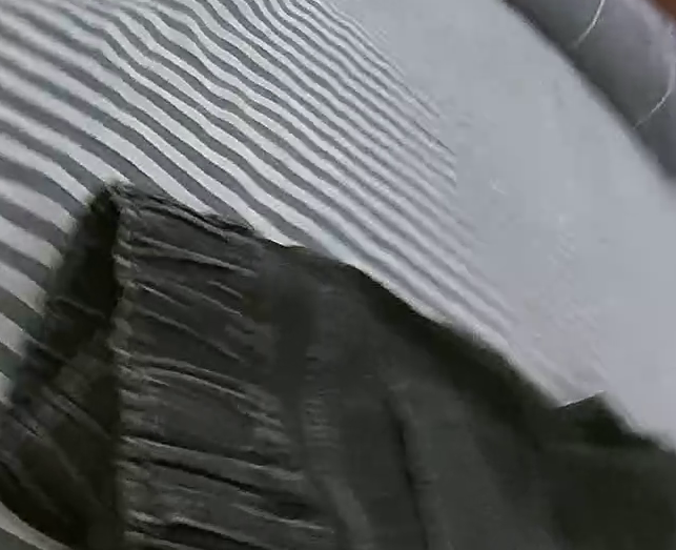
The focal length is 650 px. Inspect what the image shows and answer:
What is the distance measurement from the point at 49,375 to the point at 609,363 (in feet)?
1.432

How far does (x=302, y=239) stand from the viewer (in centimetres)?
30.9

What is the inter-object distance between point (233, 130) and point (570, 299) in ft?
0.994

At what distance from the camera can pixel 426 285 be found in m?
0.359

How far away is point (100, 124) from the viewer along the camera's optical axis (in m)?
0.265

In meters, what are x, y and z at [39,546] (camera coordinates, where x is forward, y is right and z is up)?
(0.162, -0.087, -0.076)

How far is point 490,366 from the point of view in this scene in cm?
29.2

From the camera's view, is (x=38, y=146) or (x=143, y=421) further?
(x=38, y=146)

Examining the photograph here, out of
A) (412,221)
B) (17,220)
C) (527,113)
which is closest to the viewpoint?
(17,220)

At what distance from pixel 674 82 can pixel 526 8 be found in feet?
0.964

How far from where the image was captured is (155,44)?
32.2cm

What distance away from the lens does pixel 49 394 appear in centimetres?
17.7

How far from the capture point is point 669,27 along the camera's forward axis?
1.024 m

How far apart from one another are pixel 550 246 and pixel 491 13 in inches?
17.95

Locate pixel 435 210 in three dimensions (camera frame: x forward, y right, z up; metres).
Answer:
(0.411, 0.062, 0.042)

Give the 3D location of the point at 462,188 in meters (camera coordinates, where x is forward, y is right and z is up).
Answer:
(0.452, 0.087, 0.063)

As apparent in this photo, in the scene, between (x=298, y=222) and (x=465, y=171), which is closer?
(x=298, y=222)

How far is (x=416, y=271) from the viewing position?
35.9cm

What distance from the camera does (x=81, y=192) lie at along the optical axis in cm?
23.9

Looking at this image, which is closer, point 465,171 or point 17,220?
point 17,220

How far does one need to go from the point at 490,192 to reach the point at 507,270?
0.075m

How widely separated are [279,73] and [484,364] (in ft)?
0.687

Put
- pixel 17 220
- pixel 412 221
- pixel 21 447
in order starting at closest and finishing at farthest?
1. pixel 21 447
2. pixel 17 220
3. pixel 412 221
